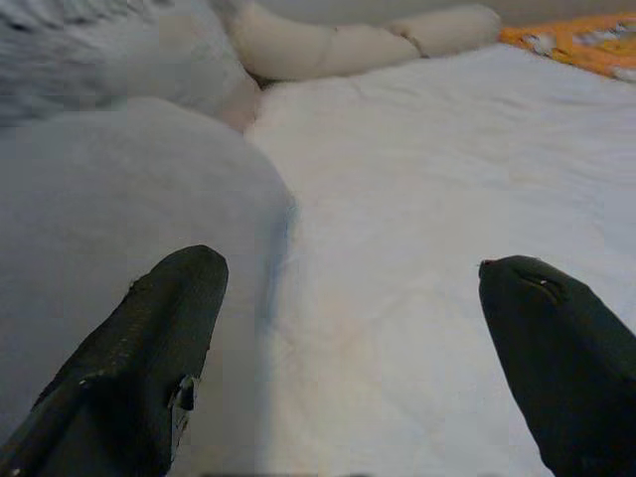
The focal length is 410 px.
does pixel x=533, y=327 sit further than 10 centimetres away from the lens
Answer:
Nope.
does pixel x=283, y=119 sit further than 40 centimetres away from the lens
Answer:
Yep.
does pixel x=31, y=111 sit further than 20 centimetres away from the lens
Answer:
Yep.
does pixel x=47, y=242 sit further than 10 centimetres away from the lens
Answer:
Yep.
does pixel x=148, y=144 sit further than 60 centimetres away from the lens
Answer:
Nope.
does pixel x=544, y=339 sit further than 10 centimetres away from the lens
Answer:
Nope.
